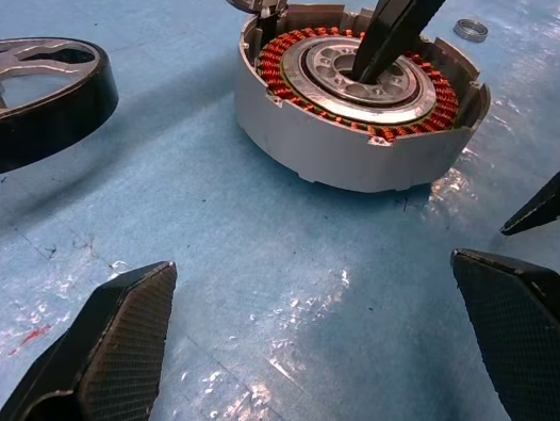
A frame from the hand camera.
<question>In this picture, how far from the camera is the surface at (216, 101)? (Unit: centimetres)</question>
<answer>17.4 centimetres.</answer>
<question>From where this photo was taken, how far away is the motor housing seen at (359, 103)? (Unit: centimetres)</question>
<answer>14.0 centimetres.</answer>
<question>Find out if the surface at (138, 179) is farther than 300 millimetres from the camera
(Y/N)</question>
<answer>N.</answer>
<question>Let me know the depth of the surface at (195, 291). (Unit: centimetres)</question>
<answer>11.5 centimetres.</answer>
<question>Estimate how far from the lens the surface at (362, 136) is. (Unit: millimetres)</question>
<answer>120 millimetres.</answer>
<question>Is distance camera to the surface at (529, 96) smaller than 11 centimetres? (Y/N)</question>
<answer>N.</answer>
